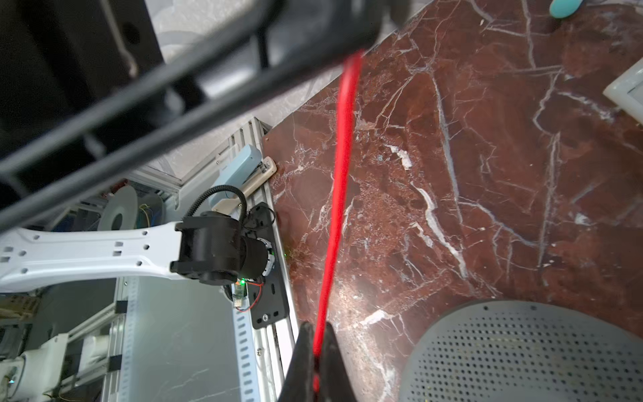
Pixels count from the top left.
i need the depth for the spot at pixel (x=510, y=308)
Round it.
It's roughly 7 in from the lens.
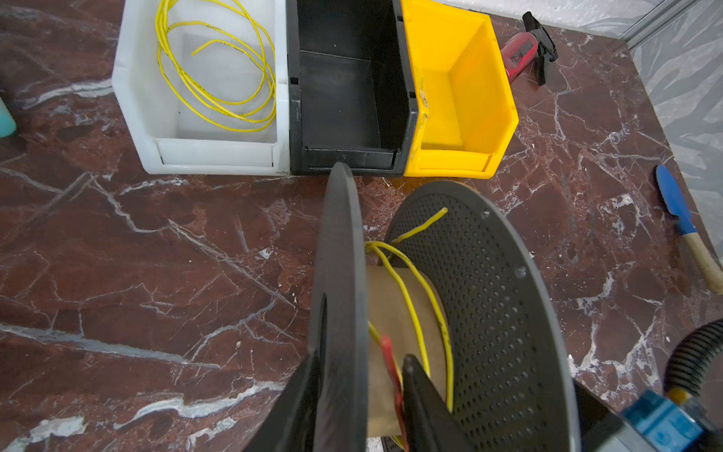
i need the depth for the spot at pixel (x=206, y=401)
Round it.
It's roughly 8 in from the lens.
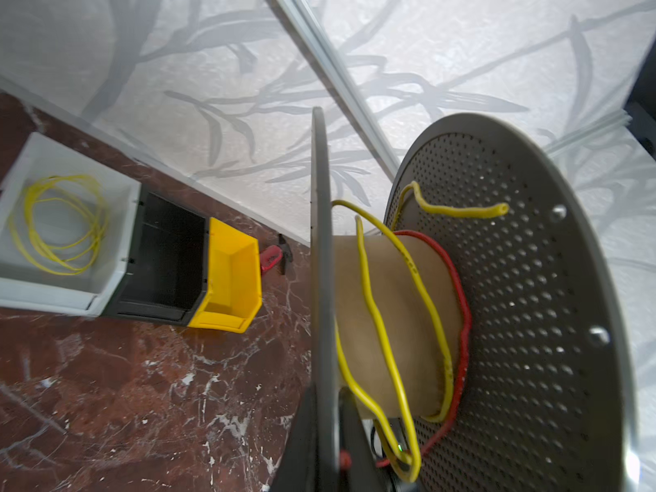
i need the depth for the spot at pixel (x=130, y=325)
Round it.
It's roughly 16 in from the lens.
